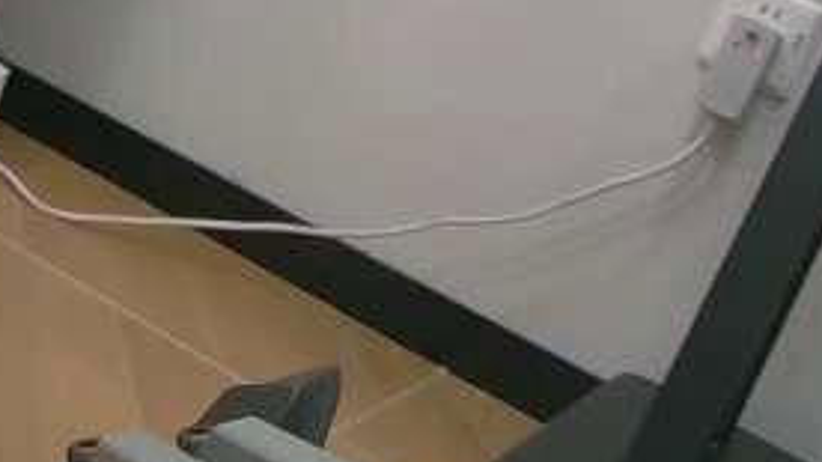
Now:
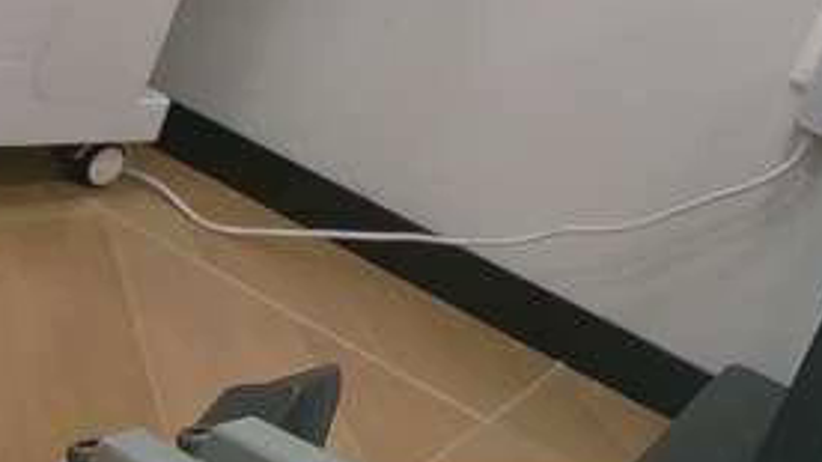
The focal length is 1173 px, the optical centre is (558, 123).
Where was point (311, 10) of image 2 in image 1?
out of view
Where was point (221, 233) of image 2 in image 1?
[64, 220]
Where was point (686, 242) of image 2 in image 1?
[581, 237]
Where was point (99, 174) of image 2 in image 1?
out of view
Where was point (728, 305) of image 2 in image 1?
[625, 307]
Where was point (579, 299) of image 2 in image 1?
[464, 298]
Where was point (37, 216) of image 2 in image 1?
out of view
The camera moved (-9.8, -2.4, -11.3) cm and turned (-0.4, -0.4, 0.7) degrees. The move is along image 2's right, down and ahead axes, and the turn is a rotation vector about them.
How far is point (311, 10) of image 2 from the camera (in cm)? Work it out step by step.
Same point in image 1: out of view, so can't triangulate
Estimated depth ≈ 127.3 cm
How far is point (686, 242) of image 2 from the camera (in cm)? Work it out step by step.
Same point in image 1: (581, 237)
Lens distortion: small
With the camera's turn undone = (581, 237) rotated by (0.4, 0.4, -0.7) degrees = (591, 228)
Disparity in x = 591 - 686 = -95 px
Pixels from centre = 591 - 558 = 33 px
Depth = (focal length × move right - pixels from centre × move ahead) / disparity = (1173 × (-9.8) - 33 × (-11.3)) / (-95) = (-11495.4 - (-372.9)) / (-95) = -11122.5 / (-95) = 117.1 cm
